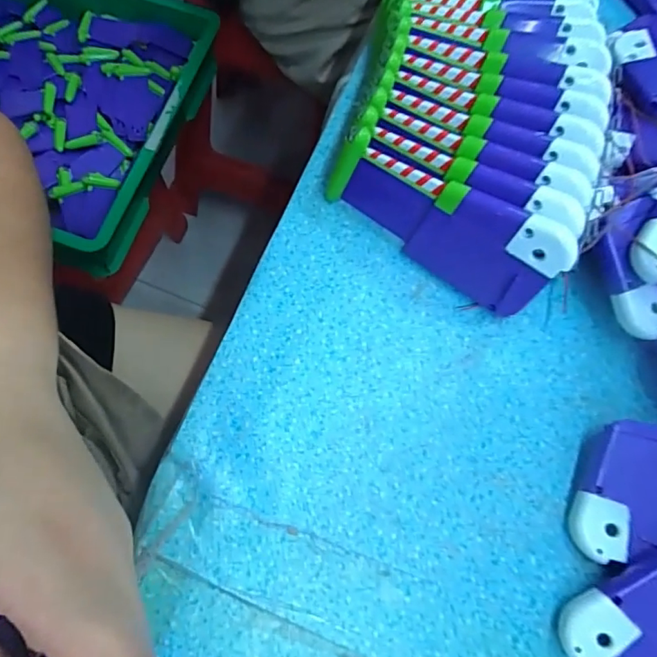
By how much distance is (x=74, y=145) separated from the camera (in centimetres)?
53.9

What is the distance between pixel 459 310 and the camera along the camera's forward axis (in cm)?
27.4

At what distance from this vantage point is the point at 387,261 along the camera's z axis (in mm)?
280

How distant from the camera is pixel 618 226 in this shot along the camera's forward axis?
263 mm

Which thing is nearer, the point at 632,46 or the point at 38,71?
the point at 632,46

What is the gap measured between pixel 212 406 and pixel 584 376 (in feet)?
0.605

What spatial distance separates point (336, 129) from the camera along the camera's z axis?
30.6cm

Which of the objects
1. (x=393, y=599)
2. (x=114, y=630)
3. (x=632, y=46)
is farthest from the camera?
(x=632, y=46)

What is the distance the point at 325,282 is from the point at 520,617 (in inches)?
6.79

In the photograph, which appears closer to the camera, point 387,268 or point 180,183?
point 387,268

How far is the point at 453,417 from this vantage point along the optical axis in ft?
0.838

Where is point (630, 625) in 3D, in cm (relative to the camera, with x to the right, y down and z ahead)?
(11.5, 11.6, 22.0)

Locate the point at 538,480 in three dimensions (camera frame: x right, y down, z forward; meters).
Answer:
(0.094, 0.070, 0.252)

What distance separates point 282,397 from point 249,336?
3.6 centimetres

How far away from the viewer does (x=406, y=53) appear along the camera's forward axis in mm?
283

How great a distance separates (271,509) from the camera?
22.8 centimetres

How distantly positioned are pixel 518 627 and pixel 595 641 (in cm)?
2.7

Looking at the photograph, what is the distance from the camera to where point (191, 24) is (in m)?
0.631

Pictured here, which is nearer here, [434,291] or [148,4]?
[434,291]

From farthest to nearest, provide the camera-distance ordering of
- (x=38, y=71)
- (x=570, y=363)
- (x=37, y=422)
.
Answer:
(x=38, y=71) > (x=570, y=363) > (x=37, y=422)

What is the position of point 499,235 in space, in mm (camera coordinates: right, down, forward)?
(77, -43, 248)

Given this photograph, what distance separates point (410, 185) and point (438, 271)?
48 millimetres

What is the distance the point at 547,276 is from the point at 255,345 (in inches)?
5.48
